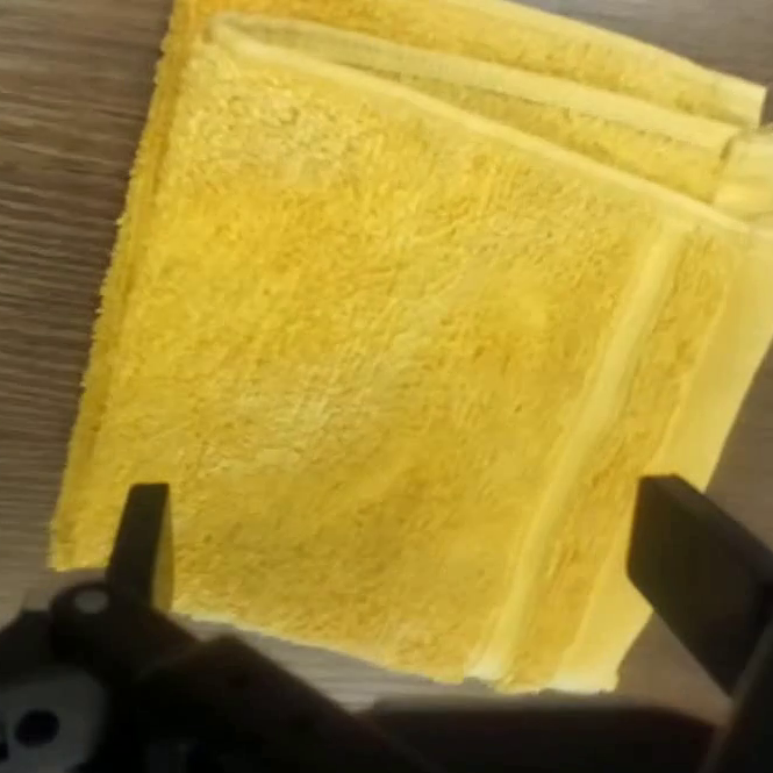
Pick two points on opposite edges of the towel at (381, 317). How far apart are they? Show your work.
True span ≈ 17.7 cm
Opposite edges: (116, 248), (736, 410)
Span in the image = √((736 - 116)² + (410 - 248)²) = 641 px
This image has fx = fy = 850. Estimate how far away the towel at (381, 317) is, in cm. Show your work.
Depth = focal length · true span / span in the image = 850 · 17.7 / 641 = 23.5 cm
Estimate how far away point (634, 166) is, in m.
0.224
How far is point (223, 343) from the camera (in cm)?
23.5
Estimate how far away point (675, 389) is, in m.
0.238
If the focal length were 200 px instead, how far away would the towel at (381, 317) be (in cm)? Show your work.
Depth = focal length · true span / span in the image = 200 · 17.7 / 641 = 5.5 cm
